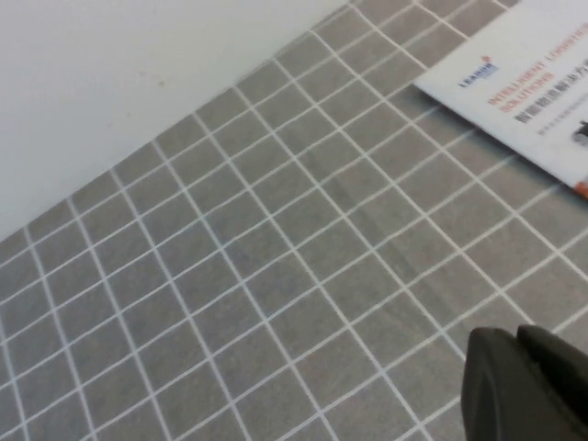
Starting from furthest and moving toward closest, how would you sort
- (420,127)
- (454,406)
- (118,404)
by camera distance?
(420,127)
(118,404)
(454,406)

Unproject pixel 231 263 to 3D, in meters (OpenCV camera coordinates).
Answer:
(-0.048, 0.029, 0.450)

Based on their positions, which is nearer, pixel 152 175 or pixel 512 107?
pixel 512 107

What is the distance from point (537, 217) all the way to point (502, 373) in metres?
0.34

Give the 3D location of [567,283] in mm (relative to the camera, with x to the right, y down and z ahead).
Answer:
(183, 37, 370)

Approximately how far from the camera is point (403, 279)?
40.2cm

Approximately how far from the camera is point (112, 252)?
490 millimetres

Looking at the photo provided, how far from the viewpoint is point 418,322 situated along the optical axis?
15.04 inches

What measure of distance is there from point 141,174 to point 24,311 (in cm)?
16.0

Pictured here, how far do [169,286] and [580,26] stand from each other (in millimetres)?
417

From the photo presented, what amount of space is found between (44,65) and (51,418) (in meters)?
0.27

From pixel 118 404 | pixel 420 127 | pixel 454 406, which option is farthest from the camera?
pixel 420 127

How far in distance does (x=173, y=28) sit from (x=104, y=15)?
0.06 meters

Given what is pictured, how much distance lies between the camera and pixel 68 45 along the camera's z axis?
44.5 centimetres

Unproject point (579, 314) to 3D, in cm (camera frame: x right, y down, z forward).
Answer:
(18.4, 5.5, 35.7)

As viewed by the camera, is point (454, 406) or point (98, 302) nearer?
point (454, 406)

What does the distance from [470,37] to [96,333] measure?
419 millimetres

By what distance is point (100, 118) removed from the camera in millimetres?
506

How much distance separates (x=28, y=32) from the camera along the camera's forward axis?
0.42 meters

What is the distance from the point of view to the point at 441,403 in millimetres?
350

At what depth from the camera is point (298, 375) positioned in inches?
15.11

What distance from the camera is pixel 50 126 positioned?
1.588 ft

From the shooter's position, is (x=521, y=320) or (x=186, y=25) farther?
(x=186, y=25)
